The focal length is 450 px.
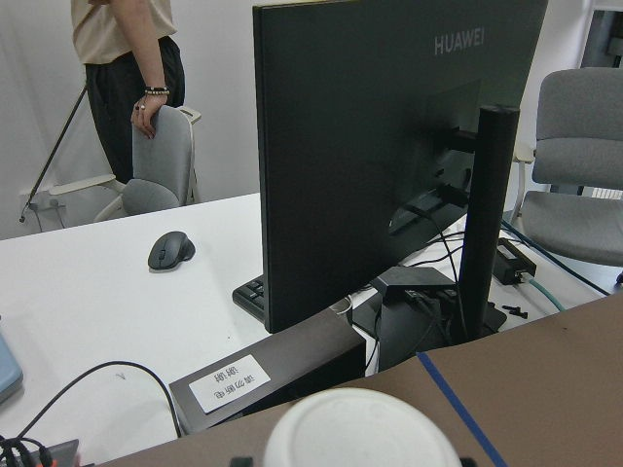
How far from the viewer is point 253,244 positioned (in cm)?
88.9

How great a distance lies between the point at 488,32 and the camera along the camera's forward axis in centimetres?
52.1

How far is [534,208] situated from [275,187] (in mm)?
1496

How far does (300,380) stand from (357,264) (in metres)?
0.15

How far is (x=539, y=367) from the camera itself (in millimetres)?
470

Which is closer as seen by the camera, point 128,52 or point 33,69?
point 128,52

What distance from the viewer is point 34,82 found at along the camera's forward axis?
1850 mm

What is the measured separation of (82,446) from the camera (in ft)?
1.71

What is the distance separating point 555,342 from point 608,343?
2.28 inches

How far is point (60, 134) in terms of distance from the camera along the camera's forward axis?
197.0 cm

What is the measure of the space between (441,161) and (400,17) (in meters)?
0.20

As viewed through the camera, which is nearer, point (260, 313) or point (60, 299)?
point (260, 313)

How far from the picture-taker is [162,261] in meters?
0.82

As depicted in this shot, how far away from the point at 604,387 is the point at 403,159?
30.7 cm

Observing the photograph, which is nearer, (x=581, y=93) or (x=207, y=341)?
(x=207, y=341)

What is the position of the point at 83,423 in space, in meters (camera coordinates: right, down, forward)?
(-0.280, 0.234, 0.547)

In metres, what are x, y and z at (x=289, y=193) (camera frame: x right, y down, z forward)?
(-0.021, -0.035, 0.401)

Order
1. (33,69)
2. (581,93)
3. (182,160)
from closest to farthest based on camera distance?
(182,160) < (581,93) < (33,69)

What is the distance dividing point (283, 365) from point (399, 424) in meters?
0.37

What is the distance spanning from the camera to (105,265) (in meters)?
0.84

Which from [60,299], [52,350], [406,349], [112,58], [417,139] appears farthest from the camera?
[112,58]

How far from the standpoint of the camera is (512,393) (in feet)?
1.45

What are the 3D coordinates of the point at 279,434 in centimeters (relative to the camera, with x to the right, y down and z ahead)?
(-1.3, 7.8, 17.3)
